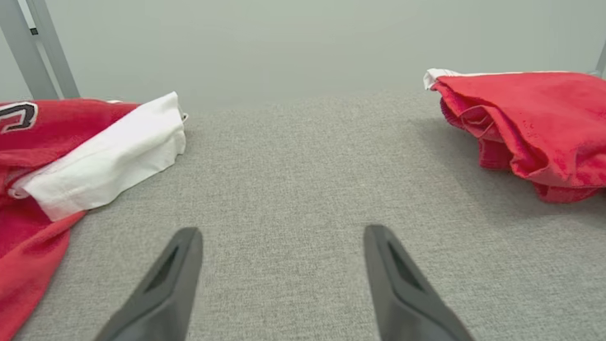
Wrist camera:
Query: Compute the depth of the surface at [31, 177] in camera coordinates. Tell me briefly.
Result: 24.6 centimeters, roughly.
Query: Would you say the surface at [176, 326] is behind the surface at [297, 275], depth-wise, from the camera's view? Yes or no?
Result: no
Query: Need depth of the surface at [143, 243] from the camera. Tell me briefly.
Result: Around 23.9 centimeters.
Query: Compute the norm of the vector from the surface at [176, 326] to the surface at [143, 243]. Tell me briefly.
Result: Roughly 17.4 centimeters.
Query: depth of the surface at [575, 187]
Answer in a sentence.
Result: The surface at [575, 187] sits about 25.4 centimeters away.
